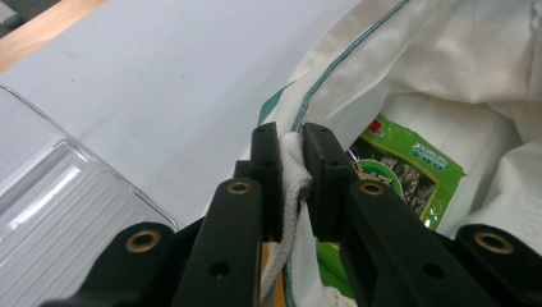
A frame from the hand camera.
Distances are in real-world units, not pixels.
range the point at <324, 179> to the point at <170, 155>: 18.4 cm
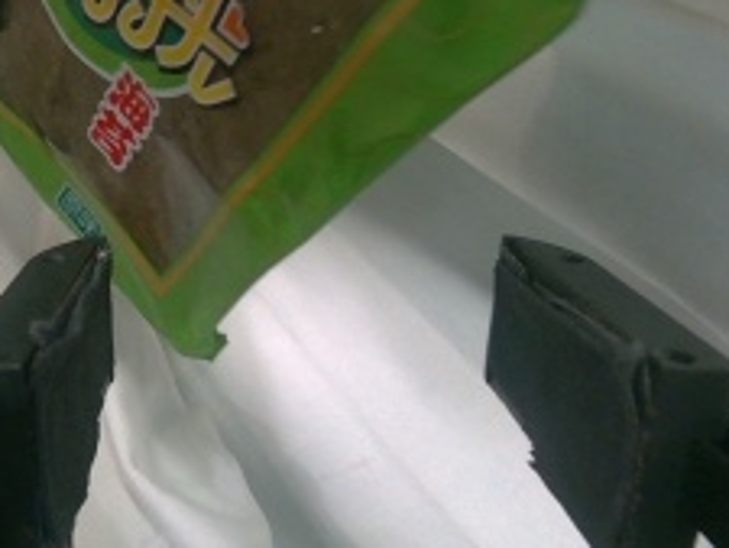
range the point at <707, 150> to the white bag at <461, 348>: 8.6 cm
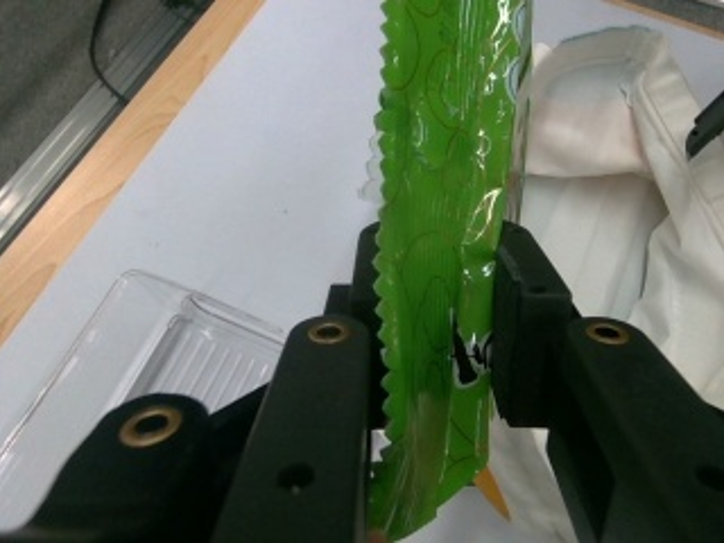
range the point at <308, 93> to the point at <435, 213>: 39.6 cm
